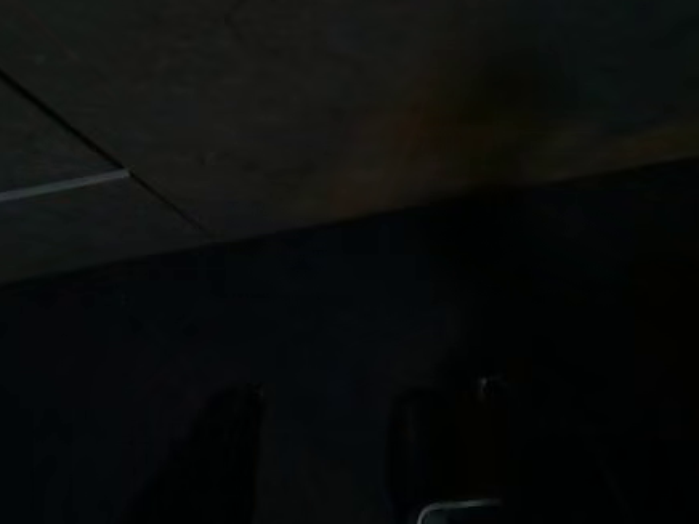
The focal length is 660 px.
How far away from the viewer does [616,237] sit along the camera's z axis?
0.652 metres

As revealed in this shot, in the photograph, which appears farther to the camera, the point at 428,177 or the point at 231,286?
the point at 231,286

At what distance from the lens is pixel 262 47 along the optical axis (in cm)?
21.8

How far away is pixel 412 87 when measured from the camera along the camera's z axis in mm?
284

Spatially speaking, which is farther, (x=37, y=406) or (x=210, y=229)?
(x=37, y=406)

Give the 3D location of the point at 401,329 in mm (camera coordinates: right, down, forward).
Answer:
(53, 69, 654)

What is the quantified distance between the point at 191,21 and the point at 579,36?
155 mm

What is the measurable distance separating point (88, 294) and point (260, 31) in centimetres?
52.7

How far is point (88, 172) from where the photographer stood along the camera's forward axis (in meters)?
0.315

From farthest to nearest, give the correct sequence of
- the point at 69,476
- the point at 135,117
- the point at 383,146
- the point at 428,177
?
1. the point at 69,476
2. the point at 428,177
3. the point at 383,146
4. the point at 135,117

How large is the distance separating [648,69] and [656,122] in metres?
0.128

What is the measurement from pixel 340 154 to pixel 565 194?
364mm

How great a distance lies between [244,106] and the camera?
0.269 meters

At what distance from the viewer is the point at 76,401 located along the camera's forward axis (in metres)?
0.657

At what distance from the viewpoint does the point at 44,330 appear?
66.2 cm

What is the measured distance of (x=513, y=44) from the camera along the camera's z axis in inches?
10.13

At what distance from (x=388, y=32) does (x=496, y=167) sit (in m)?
0.271

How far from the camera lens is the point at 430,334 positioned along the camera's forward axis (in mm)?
652

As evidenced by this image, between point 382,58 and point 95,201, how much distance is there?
0.201 m

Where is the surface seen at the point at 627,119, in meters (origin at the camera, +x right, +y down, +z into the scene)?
(0.175, -0.090, 0.413)

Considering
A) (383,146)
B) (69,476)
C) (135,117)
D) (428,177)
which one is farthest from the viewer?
(69,476)

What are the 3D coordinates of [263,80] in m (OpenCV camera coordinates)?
(-0.033, -0.069, 0.247)

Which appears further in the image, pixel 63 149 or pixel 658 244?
pixel 658 244
